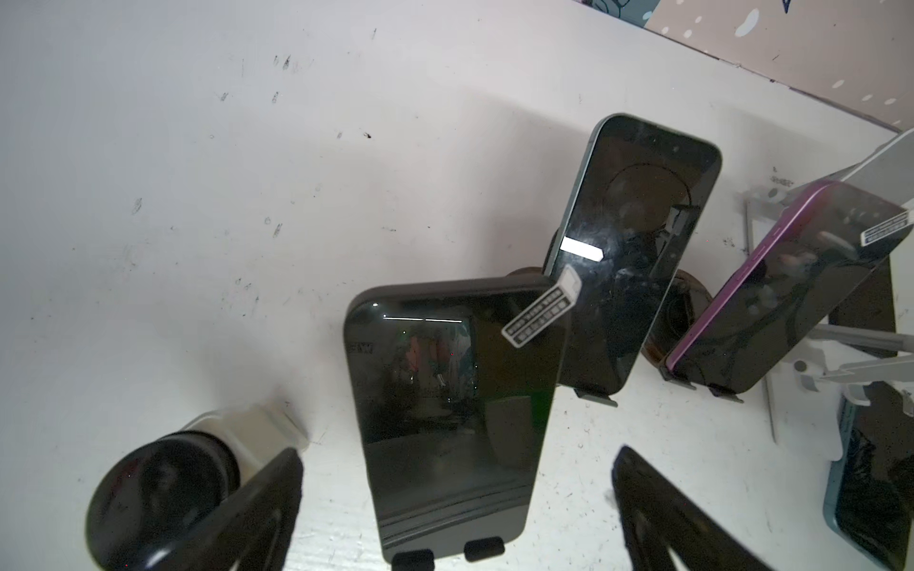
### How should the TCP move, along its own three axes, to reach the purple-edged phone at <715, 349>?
Right by 19 cm, down by 6 cm and forward by 12 cm.

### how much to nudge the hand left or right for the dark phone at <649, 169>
Right by 10 cm.

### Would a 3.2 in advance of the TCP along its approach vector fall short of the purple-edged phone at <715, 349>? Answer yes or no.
Yes.

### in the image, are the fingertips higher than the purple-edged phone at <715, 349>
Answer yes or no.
No.

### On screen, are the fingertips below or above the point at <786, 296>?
Below.

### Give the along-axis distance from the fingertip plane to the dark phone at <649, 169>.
About 11 cm.

